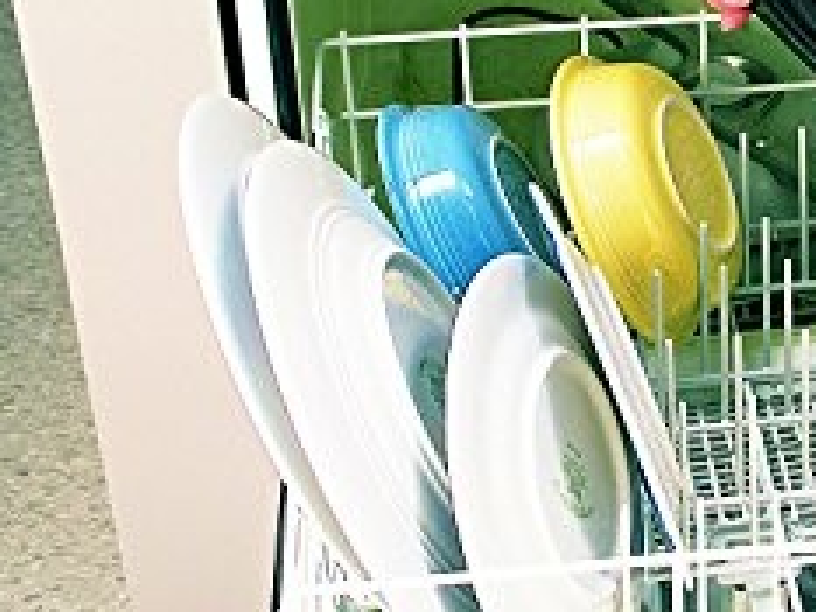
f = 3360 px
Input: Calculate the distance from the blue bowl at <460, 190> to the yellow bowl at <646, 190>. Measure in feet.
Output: ~0.3 feet
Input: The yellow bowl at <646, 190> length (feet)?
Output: ~0.5 feet
